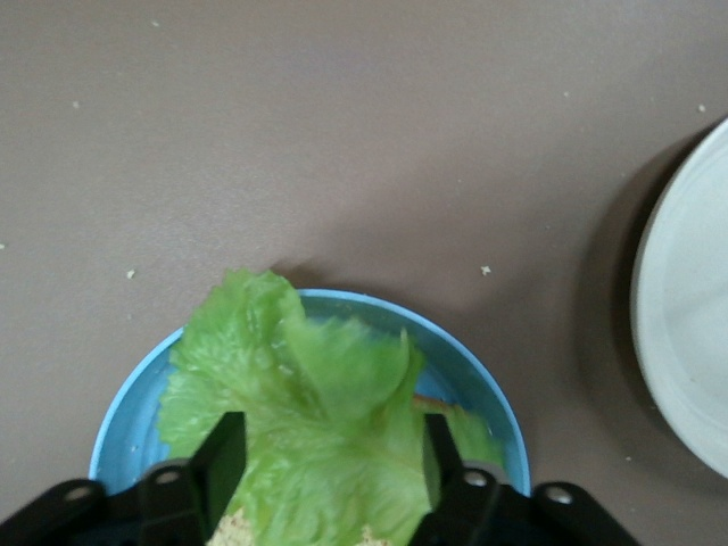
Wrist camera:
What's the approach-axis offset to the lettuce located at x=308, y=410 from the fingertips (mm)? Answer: 10 mm
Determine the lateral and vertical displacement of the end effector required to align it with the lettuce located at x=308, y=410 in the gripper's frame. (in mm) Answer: left 12 mm, then up 6 mm
